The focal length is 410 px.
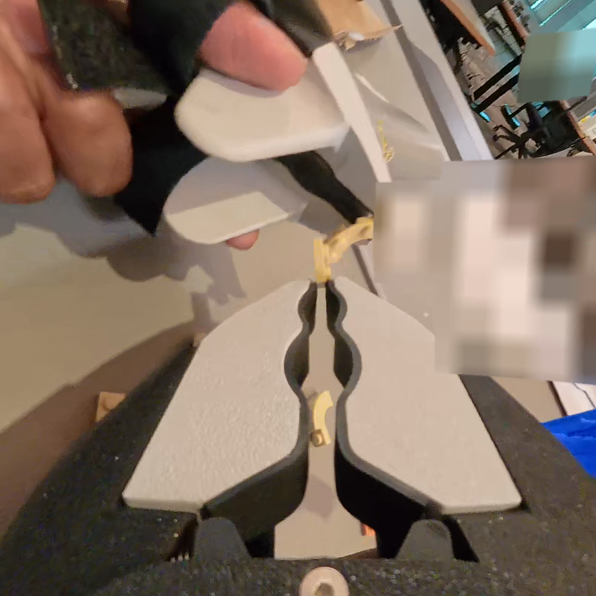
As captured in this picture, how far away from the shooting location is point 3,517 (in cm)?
11.8

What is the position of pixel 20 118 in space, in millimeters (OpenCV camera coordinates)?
(-68, -44, 108)

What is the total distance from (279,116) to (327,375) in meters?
0.138

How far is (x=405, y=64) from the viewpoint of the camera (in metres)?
0.560

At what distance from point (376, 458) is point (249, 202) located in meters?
0.107

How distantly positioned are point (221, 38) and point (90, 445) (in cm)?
9.9

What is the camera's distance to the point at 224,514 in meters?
0.064

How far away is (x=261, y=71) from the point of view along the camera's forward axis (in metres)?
0.114

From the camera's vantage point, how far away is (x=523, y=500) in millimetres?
61

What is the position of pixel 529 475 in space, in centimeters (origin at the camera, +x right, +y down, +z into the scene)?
(3.9, 3.0, 6.5)

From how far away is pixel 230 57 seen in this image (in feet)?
0.366

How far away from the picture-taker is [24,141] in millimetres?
112

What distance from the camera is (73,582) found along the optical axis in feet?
0.179

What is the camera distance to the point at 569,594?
0.164 feet

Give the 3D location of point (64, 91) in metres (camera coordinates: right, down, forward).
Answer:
(-0.057, -0.051, 0.109)
